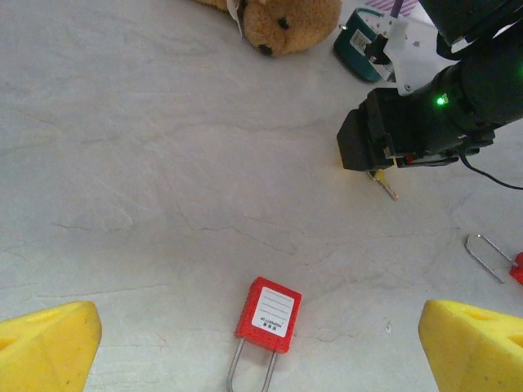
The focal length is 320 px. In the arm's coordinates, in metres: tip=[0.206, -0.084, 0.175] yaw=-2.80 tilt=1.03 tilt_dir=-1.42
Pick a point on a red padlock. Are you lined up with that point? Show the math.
Red padlock: pixel (268, 314)
Going straight down, the gripper lands at: (190, 361)
Gap right in the image ≈ 0.052 m
Gap up in the image ≈ 0.030 m
Image right, in the arm's axes = (cos(yaw), sin(yaw)) = (cos(-2.80), sin(-2.80)) = (-0.942, -0.335)
Image up, in the arm's axes = (-sin(yaw), cos(yaw)) = (0.335, -0.942)
Move = gap right × image right + gap up × image up = 0.052 × (-0.942, -0.335) + 0.030 × (0.335, -0.942) = (-0.039, -0.046) m
Goal = tip + move = (0.206, -0.084) + (-0.039, -0.046) = (0.167, -0.130) m
Distance to move = √((-0.039)² + (-0.046)²) = 0.060 m
Lined up (within 0.02 m)? 0.060 ≥ 0.02, so no
